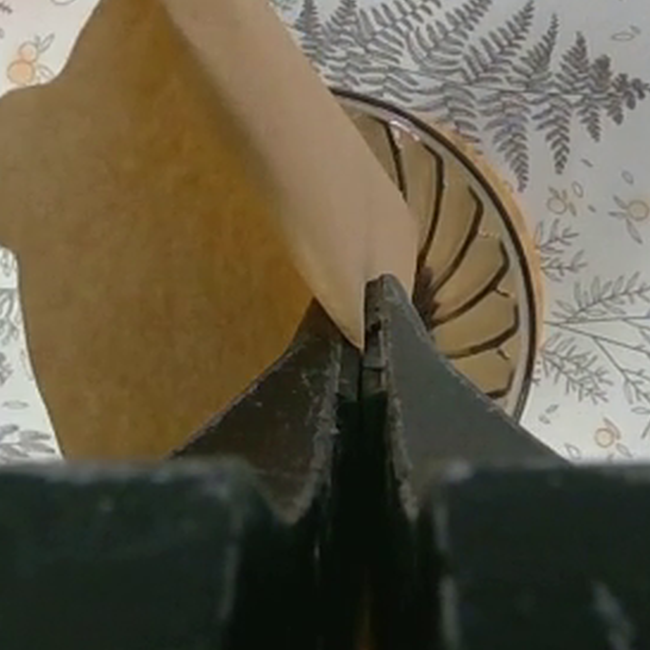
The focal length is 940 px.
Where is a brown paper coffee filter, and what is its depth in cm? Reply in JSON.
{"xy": [153, 208], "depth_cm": 11.7}
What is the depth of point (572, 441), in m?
0.39
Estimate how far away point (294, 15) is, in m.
0.42
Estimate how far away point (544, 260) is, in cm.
40.0
